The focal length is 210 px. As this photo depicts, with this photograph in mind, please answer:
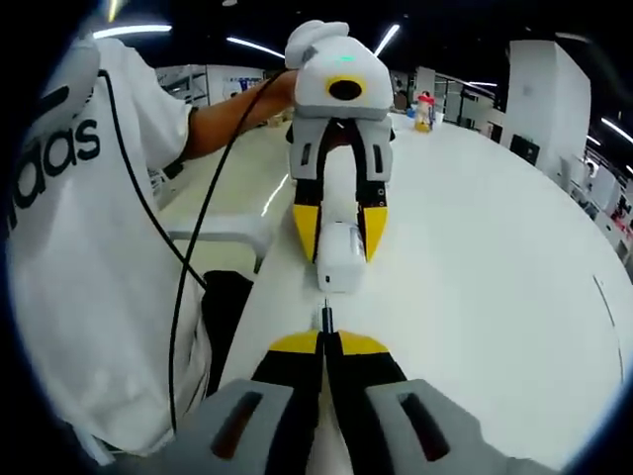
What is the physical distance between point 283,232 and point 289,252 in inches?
1.35

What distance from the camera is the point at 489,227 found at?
23.4 centimetres

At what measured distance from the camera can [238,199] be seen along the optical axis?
1.859 metres

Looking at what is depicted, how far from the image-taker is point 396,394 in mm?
53

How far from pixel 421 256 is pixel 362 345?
13.3cm

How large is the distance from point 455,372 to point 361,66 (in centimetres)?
20.6

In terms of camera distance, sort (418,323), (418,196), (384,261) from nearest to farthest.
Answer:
(418,323) → (384,261) → (418,196)

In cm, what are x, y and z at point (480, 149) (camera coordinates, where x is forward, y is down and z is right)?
(65.8, -39.6, 65.2)

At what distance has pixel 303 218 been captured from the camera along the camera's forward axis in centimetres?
17.2

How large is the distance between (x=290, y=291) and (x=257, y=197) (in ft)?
6.179

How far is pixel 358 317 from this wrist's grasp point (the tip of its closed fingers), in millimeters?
23

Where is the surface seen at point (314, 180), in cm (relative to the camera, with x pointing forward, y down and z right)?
(16.7, -5.1, -1.2)

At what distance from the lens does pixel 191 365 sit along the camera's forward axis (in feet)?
0.624

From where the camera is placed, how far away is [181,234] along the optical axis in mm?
373

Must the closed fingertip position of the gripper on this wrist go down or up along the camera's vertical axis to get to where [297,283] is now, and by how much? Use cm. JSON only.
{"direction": "up", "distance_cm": 2.1}

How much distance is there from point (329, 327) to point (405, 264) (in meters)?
0.099

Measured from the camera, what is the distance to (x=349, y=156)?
16.48 inches

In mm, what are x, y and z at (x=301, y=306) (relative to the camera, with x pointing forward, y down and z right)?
(156, 50, -21)

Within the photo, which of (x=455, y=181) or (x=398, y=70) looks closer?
(x=455, y=181)

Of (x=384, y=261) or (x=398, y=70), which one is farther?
(x=398, y=70)

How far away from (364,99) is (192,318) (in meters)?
0.312

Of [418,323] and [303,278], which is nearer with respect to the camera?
[418,323]

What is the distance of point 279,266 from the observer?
18.6 cm

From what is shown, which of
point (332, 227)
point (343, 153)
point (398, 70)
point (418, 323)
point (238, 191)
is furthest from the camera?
point (398, 70)

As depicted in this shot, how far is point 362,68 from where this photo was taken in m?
0.088

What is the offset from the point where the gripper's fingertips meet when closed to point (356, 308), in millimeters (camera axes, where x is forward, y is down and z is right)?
(26, -5, 10)

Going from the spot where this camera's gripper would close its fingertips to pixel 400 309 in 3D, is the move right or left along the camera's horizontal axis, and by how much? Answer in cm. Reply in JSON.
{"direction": "right", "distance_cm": 4.5}
